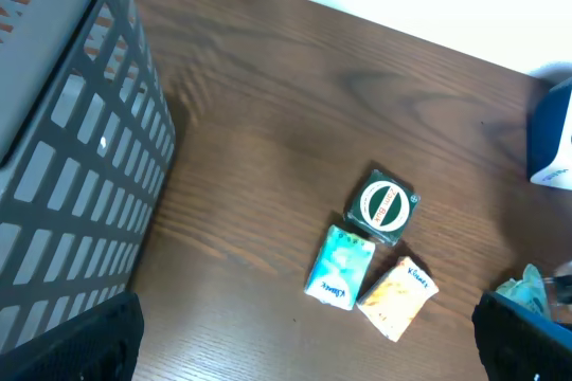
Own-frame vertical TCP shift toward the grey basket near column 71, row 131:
up
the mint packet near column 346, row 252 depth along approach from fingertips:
22.2 centimeters
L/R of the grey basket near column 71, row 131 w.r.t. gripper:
left
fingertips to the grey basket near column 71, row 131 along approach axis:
8.7 centimeters
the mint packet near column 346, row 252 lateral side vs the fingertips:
right
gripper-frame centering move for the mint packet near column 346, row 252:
right 4.3 centimeters, down 14.2 centimeters
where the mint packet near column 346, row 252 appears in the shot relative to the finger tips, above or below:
above
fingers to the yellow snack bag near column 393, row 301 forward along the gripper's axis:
19.6 centimeters
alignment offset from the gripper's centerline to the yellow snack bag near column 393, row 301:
right 9.0 centimeters, down 18.4 centimeters
